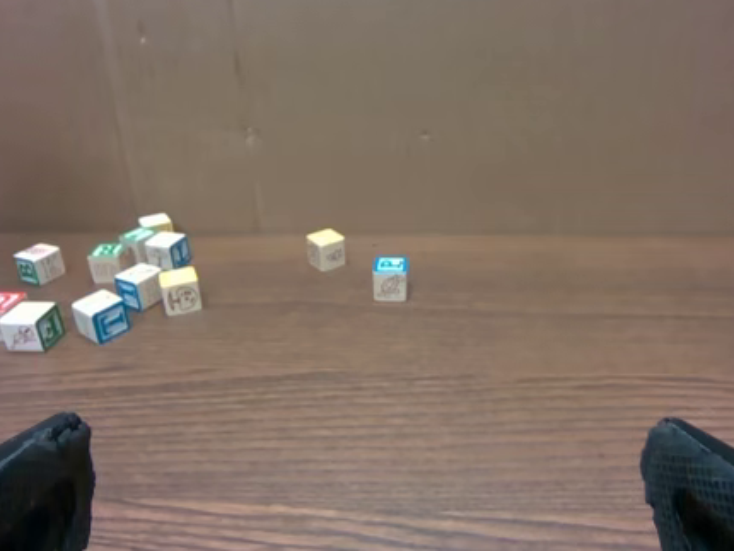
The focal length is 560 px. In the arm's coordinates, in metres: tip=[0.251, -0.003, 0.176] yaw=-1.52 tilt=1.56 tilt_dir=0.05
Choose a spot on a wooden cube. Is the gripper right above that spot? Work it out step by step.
Wooden cube: at (31, 326)
Where the gripper would land: below the picture
Offset right in the picture ≈ -0.283 m
Offset up in the picture ≈ 0.292 m
Picture right, in the arm's axes = (cos(yaw), sin(yaw)) = (cos(-1.52), sin(-1.52)) = (0.051, -0.999)
Picture up, in the arm's axes = (-sin(yaw), cos(yaw)) = (0.999, 0.051)
Move = offset right · picture right + offset up · picture up = -0.283 · (0.051, -0.999) + 0.292 · (0.999, 0.051) = (0.277, 0.298) m
Target = tip + move = (0.251, -0.003) + (0.277, 0.298) = (0.528, 0.295) m
Distance to move = √(0.277² + 0.298²) = 0.407 m
Lined up (within 0.02 m)? 0.407 ≥ 0.02, so no
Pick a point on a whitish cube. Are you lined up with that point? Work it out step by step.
Whitish cube: at (99, 311)
Where the gripper would land: below the picture
Offset right in the picture ≈ -0.237 m
Offset up in the picture ≈ 0.310 m
Picture right, in the arm's axes = (cos(yaw), sin(yaw)) = (cos(-1.52), sin(-1.52)) = (0.051, -0.999)
Picture up, in the arm's axes = (-sin(yaw), cos(yaw)) = (0.999, 0.051)
Move = offset right · picture right + offset up · picture up = -0.237 · (0.051, -0.999) + 0.310 · (0.999, 0.051) = (0.298, 0.253) m
Target = tip + move = (0.251, -0.003) + (0.298, 0.253) = (0.549, 0.250) m
Distance to move = √(0.298² + 0.253²) = 0.391 m
Lined up (within 0.02 m)? 0.391 ≥ 0.02, so no
